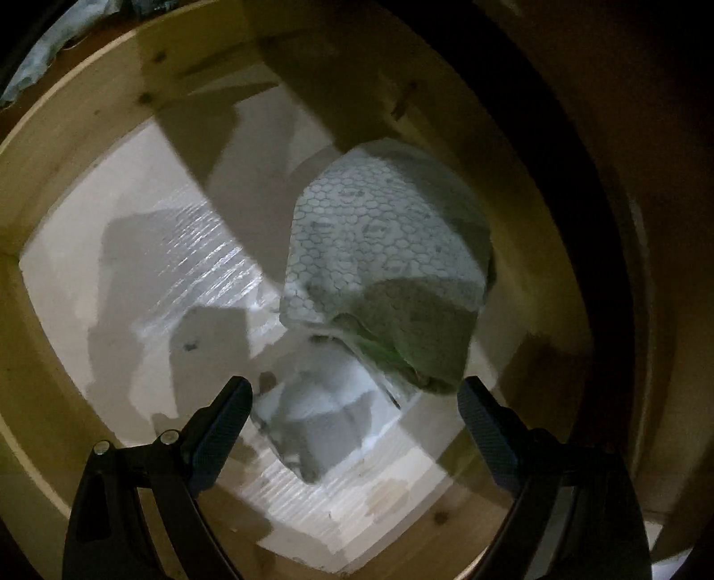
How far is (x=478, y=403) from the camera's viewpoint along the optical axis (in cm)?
8.8

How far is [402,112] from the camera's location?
6.38 inches

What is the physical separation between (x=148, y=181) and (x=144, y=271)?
53 mm

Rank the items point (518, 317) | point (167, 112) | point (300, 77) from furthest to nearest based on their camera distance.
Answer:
point (518, 317) → point (300, 77) → point (167, 112)

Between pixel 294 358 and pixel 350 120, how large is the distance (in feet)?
0.53

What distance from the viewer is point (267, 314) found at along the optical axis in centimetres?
14.4

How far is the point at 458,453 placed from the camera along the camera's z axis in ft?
0.65

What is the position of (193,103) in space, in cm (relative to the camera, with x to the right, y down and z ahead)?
(-10.1, -12.4, 11.5)

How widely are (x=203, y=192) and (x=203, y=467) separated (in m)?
0.14

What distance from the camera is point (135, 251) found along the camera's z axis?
0.11m

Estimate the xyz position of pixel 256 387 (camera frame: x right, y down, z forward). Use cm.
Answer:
(-5.5, 4.7, 14.1)

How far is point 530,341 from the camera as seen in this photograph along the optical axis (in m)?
0.23

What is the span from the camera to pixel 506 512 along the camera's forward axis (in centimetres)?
14.0

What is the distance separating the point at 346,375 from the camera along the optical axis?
131mm

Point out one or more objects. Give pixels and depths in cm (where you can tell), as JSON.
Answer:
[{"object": "white ribbed liner", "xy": [197, 263], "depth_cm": 12.9}, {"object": "drawer", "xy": [80, 147]}]

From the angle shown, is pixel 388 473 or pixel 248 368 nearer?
pixel 248 368

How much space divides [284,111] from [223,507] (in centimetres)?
26.3

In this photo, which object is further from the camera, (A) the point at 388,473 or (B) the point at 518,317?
(B) the point at 518,317
